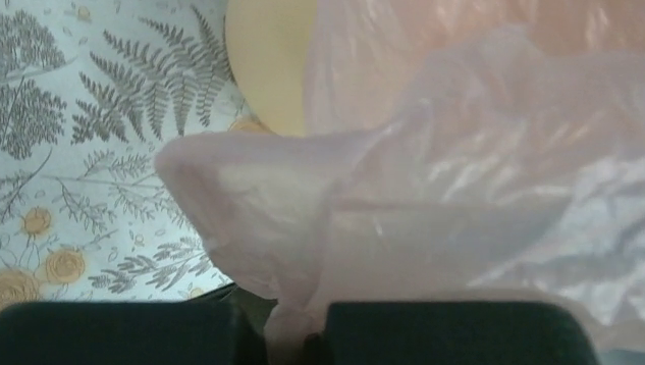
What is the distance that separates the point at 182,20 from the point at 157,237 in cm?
17.8

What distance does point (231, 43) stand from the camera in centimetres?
33.4

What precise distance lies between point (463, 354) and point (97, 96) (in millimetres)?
359

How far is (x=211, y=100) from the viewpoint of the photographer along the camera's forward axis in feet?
1.197

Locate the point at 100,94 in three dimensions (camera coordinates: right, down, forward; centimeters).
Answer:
(-17.2, -6.8, 33.1)

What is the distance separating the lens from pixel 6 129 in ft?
1.010

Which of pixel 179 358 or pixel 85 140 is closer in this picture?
pixel 179 358

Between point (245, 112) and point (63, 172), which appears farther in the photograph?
point (245, 112)

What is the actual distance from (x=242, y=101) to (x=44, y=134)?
153 mm

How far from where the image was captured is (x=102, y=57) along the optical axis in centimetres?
33.0

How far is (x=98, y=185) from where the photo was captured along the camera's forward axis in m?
0.334

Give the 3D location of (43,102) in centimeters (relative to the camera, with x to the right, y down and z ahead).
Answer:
(-20.7, -5.9, 31.6)

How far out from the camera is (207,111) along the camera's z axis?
36.4cm

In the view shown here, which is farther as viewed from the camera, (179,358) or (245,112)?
(245,112)

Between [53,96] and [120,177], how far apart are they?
7.7 cm

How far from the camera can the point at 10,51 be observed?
1.006 ft

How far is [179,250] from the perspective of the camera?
0.361m
